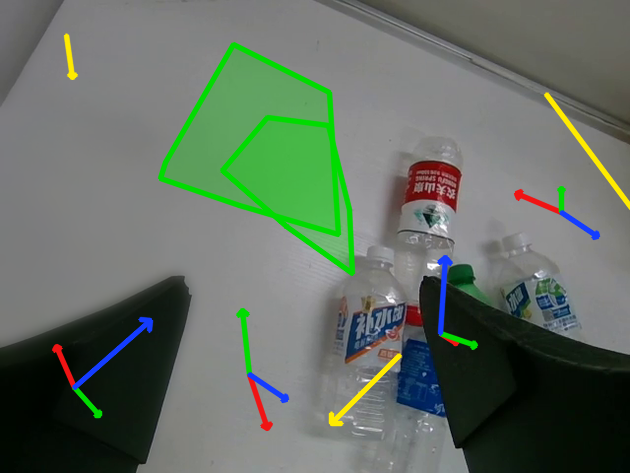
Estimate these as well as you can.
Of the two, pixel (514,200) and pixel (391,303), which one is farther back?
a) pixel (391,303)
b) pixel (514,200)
b) pixel (514,200)
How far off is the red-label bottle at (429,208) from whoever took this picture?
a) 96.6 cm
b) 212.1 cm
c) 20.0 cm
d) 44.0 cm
d) 44.0 cm
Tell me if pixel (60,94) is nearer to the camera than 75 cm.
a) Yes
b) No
a) Yes
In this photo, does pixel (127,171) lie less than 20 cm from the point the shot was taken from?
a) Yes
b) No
b) No
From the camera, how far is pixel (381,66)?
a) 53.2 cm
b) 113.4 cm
a) 53.2 cm
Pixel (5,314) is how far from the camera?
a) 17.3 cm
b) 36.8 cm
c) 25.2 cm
b) 36.8 cm
